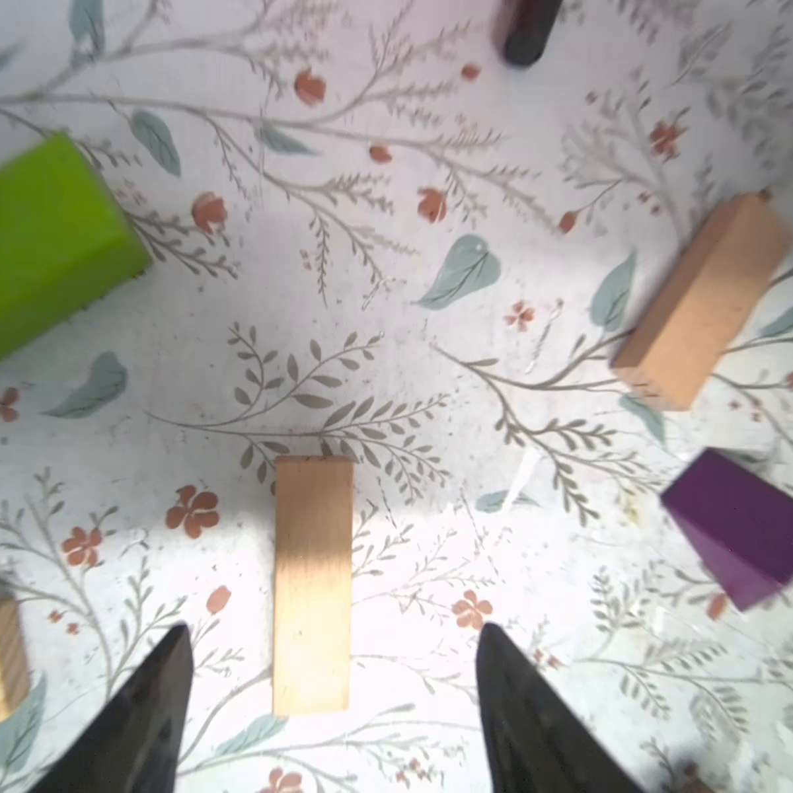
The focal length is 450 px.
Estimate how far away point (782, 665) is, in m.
0.18
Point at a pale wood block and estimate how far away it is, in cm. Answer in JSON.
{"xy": [312, 480], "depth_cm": 14.0}
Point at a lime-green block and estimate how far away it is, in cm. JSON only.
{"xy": [26, 243], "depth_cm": 11.6}
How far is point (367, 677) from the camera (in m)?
0.16
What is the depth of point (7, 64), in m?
0.14
